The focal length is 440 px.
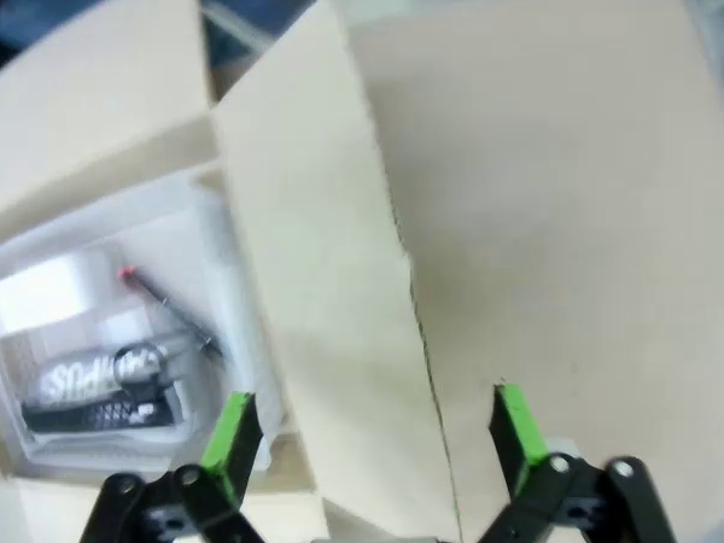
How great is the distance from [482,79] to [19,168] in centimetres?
37.6

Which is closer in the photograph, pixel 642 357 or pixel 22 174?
pixel 22 174

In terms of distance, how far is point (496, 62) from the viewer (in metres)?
0.310

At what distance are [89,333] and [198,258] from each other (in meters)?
0.155

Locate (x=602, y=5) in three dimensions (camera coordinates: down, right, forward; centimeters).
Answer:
(-23.6, 21.3, 29.3)

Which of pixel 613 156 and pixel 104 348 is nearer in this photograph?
pixel 613 156

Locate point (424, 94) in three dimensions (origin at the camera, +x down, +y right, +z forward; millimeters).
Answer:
(-138, 49, 320)

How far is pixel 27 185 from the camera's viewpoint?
0.265 m

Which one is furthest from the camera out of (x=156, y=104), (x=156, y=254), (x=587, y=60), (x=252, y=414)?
(x=156, y=254)

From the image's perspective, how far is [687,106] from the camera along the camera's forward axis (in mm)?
295

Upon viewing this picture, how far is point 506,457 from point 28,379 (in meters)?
0.501

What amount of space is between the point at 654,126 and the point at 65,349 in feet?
1.992

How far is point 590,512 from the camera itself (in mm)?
86

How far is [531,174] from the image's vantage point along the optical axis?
318 mm

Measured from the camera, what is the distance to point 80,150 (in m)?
0.255

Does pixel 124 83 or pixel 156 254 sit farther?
pixel 156 254

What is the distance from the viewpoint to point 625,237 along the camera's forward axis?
1.034ft

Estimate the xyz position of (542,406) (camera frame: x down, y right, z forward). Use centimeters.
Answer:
(11.4, 15.4, 33.8)

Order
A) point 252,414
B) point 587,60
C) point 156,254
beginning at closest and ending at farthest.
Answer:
1. point 252,414
2. point 587,60
3. point 156,254

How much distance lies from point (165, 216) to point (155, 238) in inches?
0.88

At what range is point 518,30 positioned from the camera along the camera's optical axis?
305mm

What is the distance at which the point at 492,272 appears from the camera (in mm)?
330

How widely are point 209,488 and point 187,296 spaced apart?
11.38 inches
